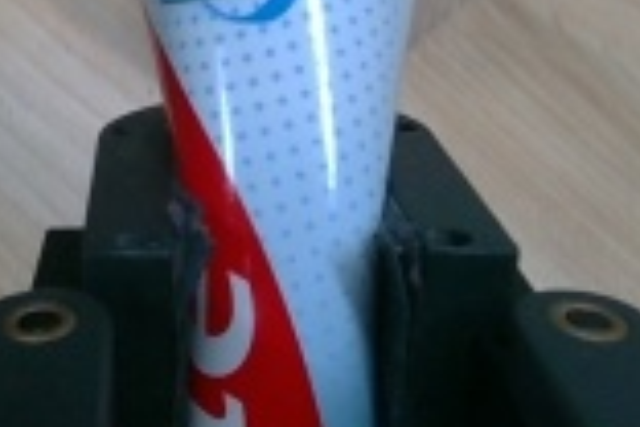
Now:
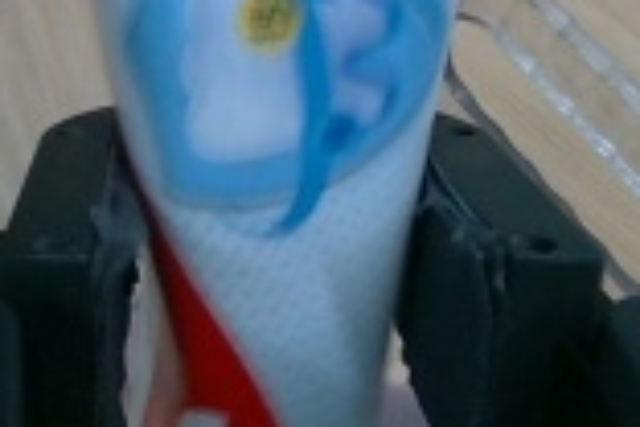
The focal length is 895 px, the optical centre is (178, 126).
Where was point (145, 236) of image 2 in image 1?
on the gripper
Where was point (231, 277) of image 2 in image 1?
moved
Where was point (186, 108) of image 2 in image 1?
moved
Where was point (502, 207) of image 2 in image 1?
on the gripper
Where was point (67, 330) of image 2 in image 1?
on the gripper
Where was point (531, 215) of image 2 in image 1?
on the gripper
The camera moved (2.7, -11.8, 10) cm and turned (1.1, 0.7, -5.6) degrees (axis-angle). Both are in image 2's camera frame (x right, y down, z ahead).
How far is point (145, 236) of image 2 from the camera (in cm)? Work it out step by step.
In image 1: it moves with the camera, so can't triangulate
Estimated depth ~ 8.2 cm
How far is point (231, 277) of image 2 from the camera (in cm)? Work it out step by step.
In image 1: it moved, so can't triangulate
Estimated depth ~ 7.7 cm
